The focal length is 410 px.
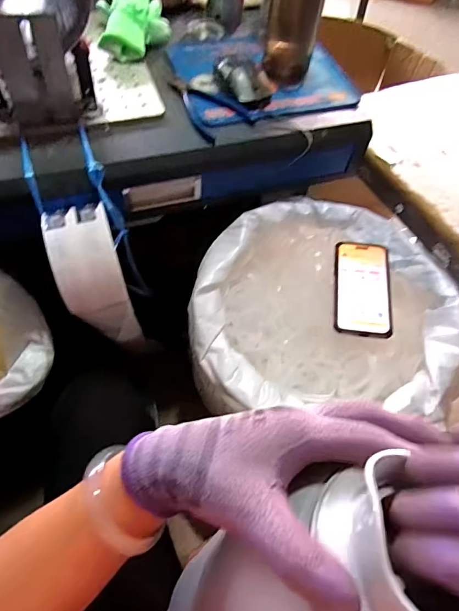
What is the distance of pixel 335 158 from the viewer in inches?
25.12

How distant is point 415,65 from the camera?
4.080ft

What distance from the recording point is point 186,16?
70.3 centimetres

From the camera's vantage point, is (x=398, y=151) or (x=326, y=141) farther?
(x=398, y=151)

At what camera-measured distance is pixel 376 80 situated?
52.43 inches

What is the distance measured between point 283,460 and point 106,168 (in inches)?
16.96

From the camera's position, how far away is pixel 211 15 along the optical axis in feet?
2.278

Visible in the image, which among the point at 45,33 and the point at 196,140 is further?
the point at 196,140

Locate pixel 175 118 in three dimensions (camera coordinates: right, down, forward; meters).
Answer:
(-0.072, -0.254, 0.554)

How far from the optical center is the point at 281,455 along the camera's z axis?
0.723ft

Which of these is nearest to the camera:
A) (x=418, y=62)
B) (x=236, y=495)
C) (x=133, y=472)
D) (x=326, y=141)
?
(x=236, y=495)

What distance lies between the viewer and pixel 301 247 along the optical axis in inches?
26.78

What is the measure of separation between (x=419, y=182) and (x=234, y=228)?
0.297 meters

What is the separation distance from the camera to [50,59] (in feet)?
1.498

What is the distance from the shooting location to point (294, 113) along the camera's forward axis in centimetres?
58.6

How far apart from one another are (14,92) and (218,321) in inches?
14.97

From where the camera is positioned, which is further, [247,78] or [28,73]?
[247,78]

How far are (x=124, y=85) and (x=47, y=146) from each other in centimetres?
15.9

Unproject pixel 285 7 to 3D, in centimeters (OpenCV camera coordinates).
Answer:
(7.5, -40.3, 55.3)

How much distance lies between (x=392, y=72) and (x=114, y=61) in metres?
1.040

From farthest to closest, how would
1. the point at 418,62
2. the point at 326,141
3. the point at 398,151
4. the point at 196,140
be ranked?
the point at 418,62, the point at 398,151, the point at 326,141, the point at 196,140

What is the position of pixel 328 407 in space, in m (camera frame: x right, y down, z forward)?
(0.062, 0.063, 0.255)

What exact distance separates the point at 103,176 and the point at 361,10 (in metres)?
1.745
